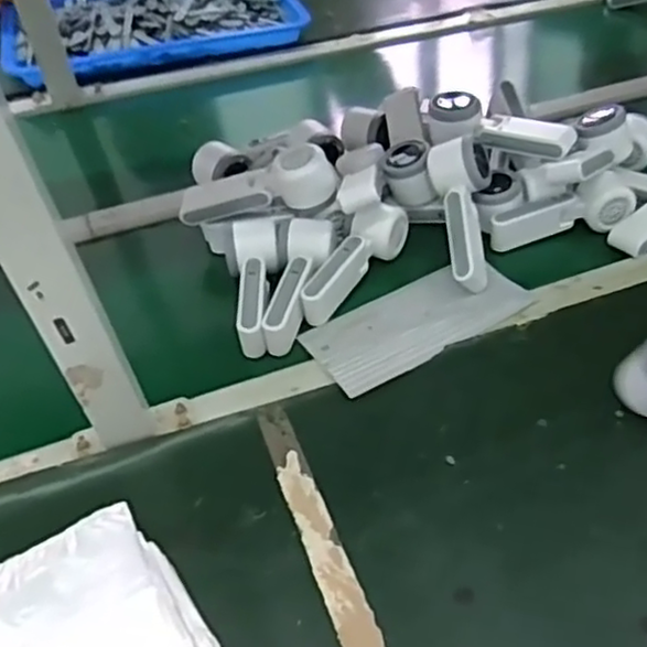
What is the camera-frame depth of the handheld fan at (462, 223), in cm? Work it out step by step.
Edge pixels: (447, 140), (483, 290)
True size across the line of sight ≈ 16.1 cm
Size in the image = √((483 - 447)² + (290 - 140)²) = 154 px
Focal length ≈ 710 px
Depth = focal length · true size / size in the image = 710 · 16.1 / 154 = 74.2 cm
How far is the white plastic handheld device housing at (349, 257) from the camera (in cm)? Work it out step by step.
Edge pixels: (302, 309), (406, 213)
True size across the line of sight ≈ 14.6 cm
Size in the image = √((406 - 302)² + (309 - 213)²) = 142 px
Depth = focal length · true size / size in the image = 710 · 14.6 / 142 = 73.0 cm
